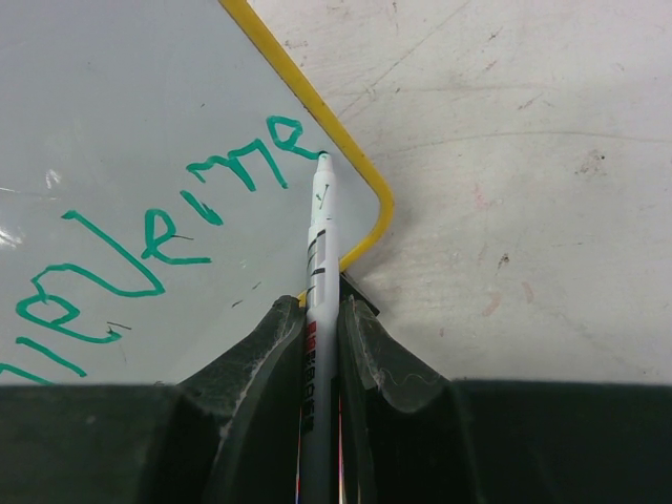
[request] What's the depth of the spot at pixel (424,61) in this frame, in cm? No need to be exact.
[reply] 23
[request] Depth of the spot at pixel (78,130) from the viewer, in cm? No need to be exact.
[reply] 11
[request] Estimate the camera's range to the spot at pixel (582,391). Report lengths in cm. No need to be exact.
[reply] 3
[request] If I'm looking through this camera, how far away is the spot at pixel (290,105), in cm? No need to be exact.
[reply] 12
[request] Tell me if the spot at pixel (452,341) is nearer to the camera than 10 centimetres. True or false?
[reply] False
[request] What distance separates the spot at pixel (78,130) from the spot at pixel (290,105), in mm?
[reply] 52
